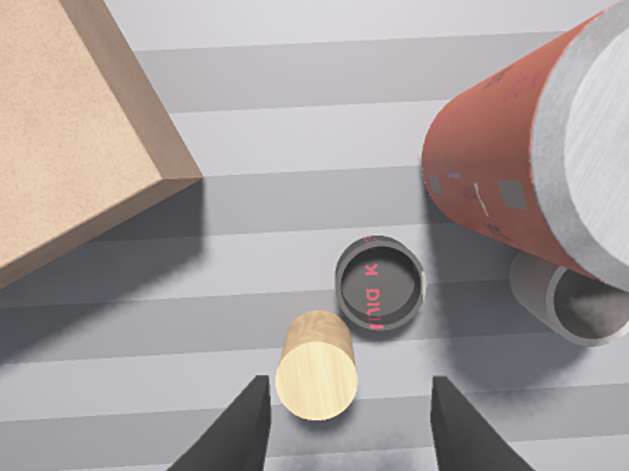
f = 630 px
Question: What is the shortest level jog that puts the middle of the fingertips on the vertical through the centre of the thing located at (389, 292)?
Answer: 15 mm

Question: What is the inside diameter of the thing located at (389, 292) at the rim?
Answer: 28 mm

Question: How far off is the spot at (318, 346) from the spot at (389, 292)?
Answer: 50 mm

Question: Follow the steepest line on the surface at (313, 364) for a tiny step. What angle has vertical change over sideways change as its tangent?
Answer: 0°

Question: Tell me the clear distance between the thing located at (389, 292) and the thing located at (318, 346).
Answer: 5 mm

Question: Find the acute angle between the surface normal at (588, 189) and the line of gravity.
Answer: 0°

